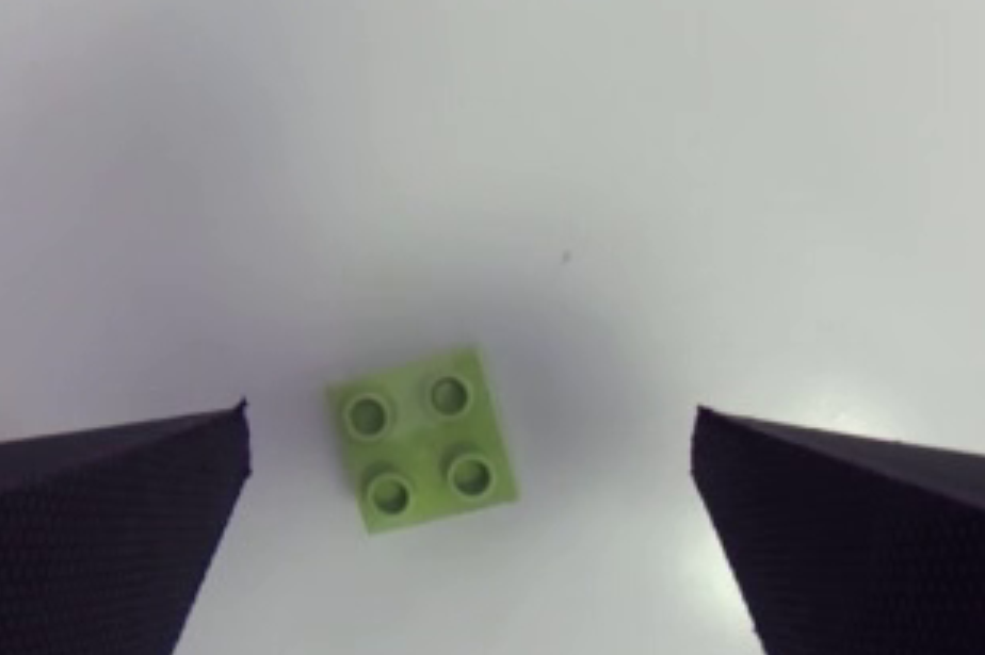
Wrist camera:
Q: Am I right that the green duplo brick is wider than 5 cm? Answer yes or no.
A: no
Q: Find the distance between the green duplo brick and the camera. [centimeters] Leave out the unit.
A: 13.8
